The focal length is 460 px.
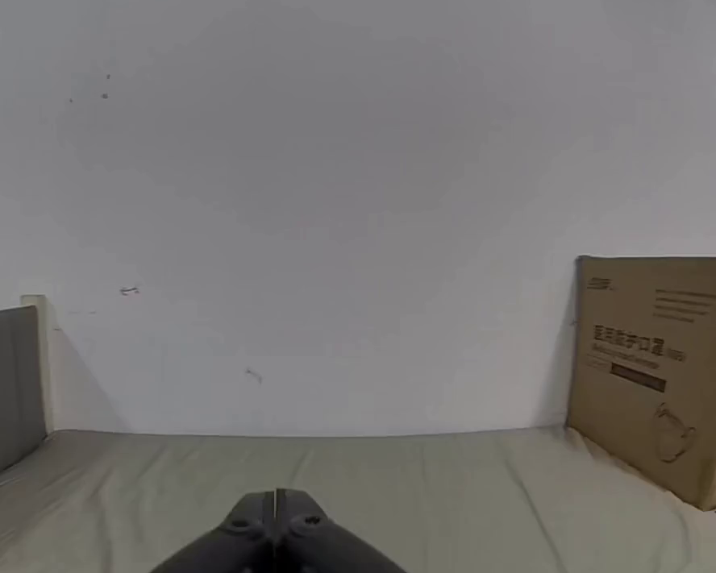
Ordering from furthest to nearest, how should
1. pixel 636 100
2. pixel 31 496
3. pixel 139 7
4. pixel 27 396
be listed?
pixel 636 100 > pixel 139 7 > pixel 27 396 > pixel 31 496

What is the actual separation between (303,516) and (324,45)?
4.165 ft

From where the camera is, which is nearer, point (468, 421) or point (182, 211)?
point (182, 211)

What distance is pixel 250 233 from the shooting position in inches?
44.59

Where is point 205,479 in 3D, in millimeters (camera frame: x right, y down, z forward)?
(-306, 402, 856)

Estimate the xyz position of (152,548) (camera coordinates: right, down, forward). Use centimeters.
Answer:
(-30.4, 41.1, 58.4)

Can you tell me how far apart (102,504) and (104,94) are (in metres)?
1.037

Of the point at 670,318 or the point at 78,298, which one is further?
the point at 78,298

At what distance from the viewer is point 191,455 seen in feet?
3.202

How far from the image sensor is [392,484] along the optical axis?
0.888m

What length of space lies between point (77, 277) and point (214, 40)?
0.752 meters

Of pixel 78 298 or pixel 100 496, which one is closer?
pixel 100 496

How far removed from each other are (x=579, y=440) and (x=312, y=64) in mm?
1240

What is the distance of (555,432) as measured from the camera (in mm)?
1208

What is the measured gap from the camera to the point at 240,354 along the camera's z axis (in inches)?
44.85

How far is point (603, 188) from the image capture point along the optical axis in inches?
50.79

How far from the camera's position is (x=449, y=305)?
1.224 meters

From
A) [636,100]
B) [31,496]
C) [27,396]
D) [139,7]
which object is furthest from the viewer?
[636,100]

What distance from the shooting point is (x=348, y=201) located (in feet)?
3.839

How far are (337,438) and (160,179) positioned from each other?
0.819 m

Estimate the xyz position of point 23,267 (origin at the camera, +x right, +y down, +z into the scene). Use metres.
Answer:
(-0.911, -0.064, 1.030)

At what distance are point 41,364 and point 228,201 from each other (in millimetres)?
666

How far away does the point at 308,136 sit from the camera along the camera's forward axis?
114.7 cm
